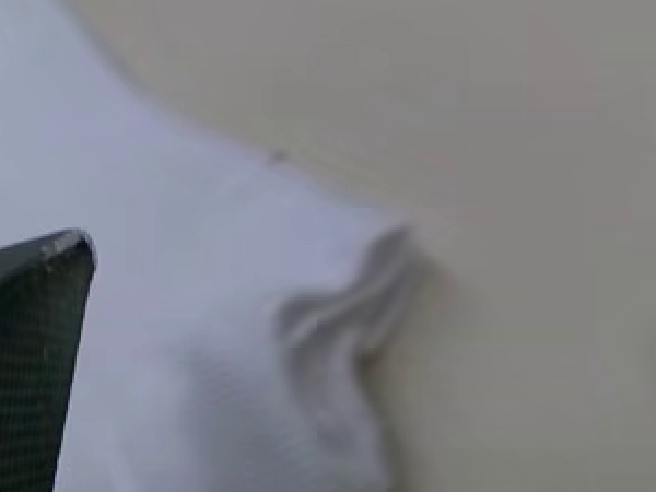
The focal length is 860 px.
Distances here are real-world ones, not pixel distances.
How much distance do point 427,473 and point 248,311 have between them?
0.040m

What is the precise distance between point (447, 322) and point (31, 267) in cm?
8.2

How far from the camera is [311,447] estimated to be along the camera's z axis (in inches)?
5.46

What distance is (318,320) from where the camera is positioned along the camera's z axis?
0.489ft

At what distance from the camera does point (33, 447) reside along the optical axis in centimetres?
8.1

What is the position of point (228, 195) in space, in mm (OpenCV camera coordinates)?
(-20, -10, 172)

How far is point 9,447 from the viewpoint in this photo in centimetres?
7.6

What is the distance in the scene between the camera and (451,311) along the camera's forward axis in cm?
15.0

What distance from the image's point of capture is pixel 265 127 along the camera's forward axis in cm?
18.0

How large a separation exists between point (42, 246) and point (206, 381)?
0.187 ft

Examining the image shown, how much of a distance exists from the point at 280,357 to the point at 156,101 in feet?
0.247

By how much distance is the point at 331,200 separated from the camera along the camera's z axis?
0.166 metres

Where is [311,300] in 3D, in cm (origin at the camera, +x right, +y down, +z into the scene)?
(-0.3, 0.9, 15.0)

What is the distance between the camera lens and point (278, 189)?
170mm

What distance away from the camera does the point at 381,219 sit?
161mm

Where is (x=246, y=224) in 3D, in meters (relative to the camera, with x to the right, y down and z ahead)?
(-0.016, -0.004, 0.166)
